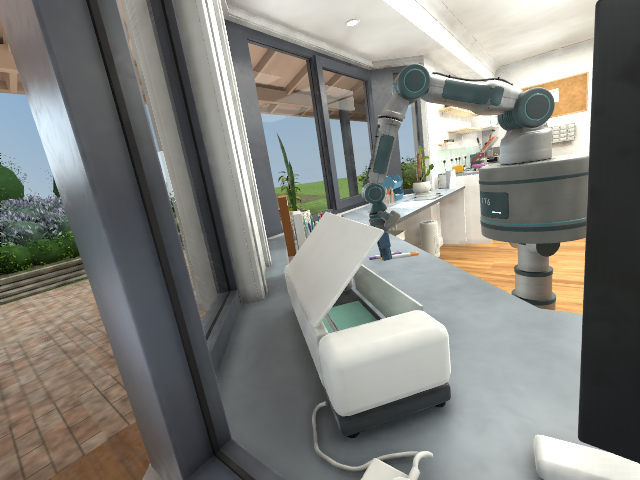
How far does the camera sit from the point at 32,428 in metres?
1.898

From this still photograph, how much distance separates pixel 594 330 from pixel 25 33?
618 mm

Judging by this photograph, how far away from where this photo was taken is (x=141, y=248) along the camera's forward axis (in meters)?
0.312

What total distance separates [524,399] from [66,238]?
25.060 ft

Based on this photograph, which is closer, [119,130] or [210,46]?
[119,130]

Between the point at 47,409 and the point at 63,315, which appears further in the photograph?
the point at 63,315

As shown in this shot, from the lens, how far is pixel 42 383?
7.870 feet

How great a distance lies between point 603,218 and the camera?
0.265 meters

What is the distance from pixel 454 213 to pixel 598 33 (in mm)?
3840

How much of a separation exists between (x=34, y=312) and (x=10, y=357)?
1680 mm

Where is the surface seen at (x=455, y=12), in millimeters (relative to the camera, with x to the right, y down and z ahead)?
(1395, -2342, 3039)

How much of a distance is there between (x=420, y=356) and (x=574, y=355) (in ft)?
1.116

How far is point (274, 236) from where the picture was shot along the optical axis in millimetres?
2216

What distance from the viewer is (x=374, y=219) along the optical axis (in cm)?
107.0

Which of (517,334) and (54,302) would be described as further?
(54,302)

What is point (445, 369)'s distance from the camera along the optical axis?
45.5 cm

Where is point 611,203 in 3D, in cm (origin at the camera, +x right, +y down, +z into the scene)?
(25.6, -3.2, 25.9)

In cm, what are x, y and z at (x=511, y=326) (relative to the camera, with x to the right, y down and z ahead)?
(42.9, 19.4, 66.2)

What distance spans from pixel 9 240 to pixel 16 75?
532.4cm

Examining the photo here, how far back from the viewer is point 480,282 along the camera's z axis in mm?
907

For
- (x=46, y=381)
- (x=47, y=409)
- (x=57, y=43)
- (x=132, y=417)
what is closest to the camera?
(x=57, y=43)

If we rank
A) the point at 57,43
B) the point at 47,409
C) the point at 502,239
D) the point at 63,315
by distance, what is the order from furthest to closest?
the point at 63,315
the point at 47,409
the point at 502,239
the point at 57,43

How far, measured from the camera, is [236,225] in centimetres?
97.7
